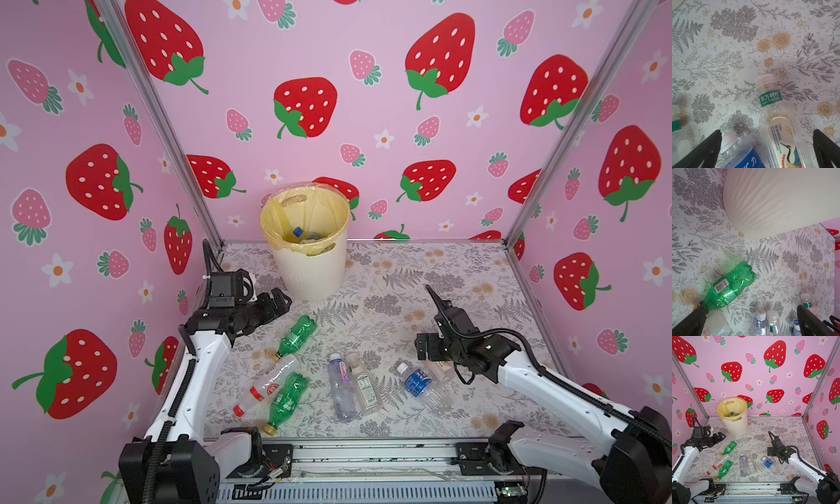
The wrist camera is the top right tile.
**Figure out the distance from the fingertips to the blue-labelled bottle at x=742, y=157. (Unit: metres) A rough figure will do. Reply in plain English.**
Looks like 0.09 m.

